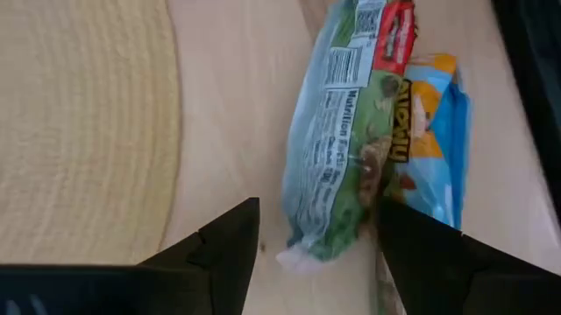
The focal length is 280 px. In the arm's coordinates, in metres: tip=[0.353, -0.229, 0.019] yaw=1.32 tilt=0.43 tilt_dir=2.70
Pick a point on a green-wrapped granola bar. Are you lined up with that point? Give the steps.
Green-wrapped granola bar: pixel (338, 149)
Where the gripper would land: (308, 209)
Error right in the picture ≈ 0.011 m
Error up in the picture ≈ 0.023 m
Picture right, in the arm's axes = (cos(yaw), sin(yaw)) = (cos(1.32), sin(1.32)) = (0.248, 0.969)
Picture up, in the arm's axes = (-sin(yaw), cos(yaw)) = (-0.969, 0.248)
Move = error right * picture right + error up * picture up = 0.011 * (0.248, 0.969) + 0.023 * (-0.969, 0.248) = (-0.020, 0.016) m
Target = tip + move = (0.353, -0.229) + (-0.020, 0.016) = (0.333, -0.213) m
Distance to move = sqrt((-0.020)^2 + 0.016^2) = 0.026 m
Lined up (within 0.02 m)? 0.026 >= 0.02, so no
